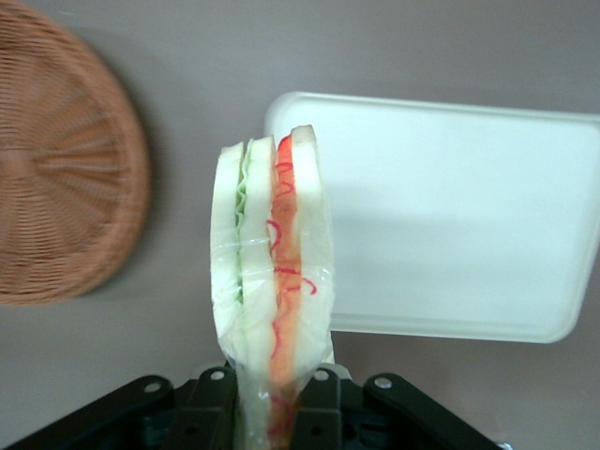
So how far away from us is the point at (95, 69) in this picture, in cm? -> The depth is 32.1 cm.
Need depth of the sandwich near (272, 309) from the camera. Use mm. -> Roughly 123 mm.
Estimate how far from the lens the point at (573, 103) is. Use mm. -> That's 380 mm.
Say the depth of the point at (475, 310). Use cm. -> The depth is 43.7 cm.
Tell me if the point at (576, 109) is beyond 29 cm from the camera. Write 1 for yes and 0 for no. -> 1
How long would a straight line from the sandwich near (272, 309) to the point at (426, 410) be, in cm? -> The distance is about 5.5 cm.
